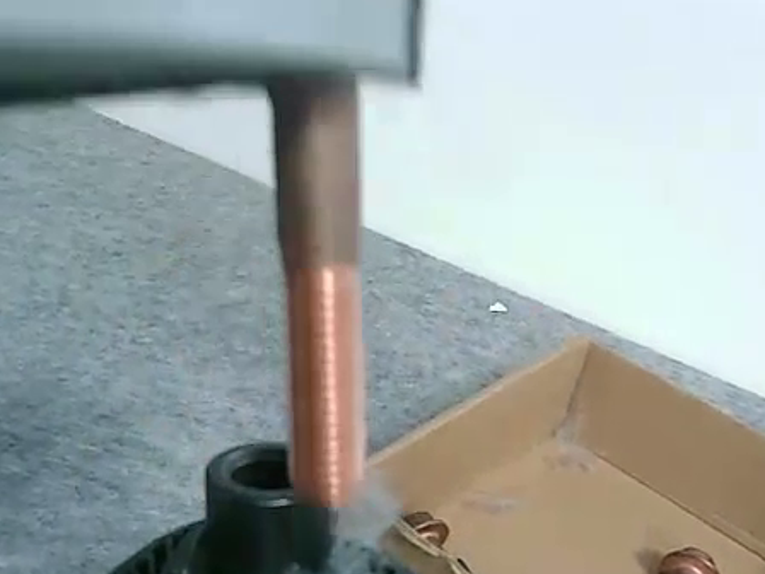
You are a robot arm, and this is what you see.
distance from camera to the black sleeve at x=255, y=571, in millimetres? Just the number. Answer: 107
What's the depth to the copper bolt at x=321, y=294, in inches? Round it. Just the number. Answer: 4
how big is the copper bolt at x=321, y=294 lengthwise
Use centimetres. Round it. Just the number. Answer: 6
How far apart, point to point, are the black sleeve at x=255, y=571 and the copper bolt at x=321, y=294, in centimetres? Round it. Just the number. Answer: 4
